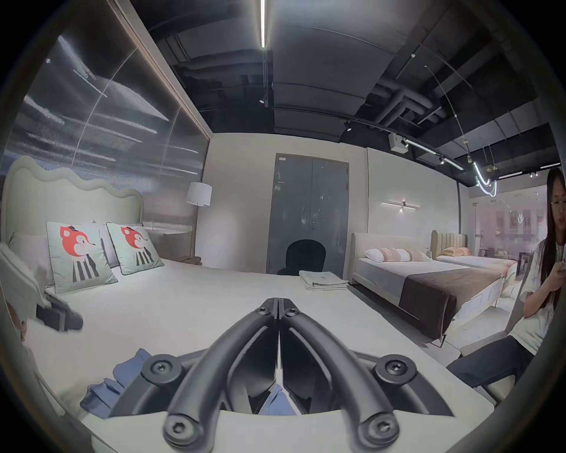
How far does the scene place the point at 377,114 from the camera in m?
2.70

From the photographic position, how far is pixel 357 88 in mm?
1548

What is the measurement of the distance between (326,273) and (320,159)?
2.40 meters

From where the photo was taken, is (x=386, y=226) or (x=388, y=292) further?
(x=386, y=226)

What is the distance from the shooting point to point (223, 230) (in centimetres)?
289.0

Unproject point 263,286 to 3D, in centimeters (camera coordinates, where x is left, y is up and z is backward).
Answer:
(12.7, -37.7, -101.7)

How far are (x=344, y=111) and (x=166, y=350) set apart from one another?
3081mm

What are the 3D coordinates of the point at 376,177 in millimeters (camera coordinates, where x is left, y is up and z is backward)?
(-1920, 1027, -3029)

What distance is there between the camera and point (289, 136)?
3.00 m

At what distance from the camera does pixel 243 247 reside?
2.90 m

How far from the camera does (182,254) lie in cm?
239.3

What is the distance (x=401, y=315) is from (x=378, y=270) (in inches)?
28.99

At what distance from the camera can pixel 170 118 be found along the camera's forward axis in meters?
1.59

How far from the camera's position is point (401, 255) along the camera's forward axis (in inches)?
95.13

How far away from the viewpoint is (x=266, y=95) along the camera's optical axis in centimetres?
175.6

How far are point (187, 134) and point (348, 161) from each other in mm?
2972

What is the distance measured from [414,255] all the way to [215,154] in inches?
168.29

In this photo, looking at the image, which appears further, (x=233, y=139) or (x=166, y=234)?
(x=233, y=139)

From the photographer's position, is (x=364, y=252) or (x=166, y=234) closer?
(x=166, y=234)

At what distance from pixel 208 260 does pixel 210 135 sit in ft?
8.09

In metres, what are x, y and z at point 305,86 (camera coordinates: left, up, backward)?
(-0.301, 1.863, -1.688)

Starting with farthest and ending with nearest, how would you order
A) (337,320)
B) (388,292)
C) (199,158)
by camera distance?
(199,158) > (388,292) > (337,320)

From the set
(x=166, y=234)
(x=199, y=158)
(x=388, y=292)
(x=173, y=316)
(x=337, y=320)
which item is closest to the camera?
(x=173, y=316)
